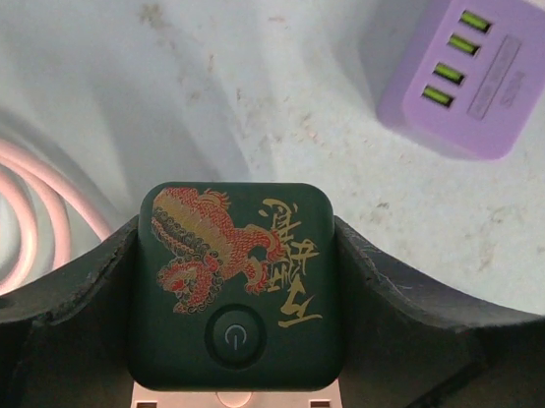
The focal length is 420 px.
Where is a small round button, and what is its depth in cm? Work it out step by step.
Position in the image: (235, 336)
Edges: (228, 309), (242, 364)
Size in pixels = √((242 − 228)² + (364 − 309)²) = 57 px
True size ≈ 1.3 cm
Distance = focal length × true size ÷ size in pixels = 420 × 1.3 ÷ 57 = 9.6 cm
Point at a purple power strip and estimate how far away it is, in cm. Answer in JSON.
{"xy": [458, 105], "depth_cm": 16.4}
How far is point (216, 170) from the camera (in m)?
0.20
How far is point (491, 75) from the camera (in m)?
0.16
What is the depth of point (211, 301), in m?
0.11
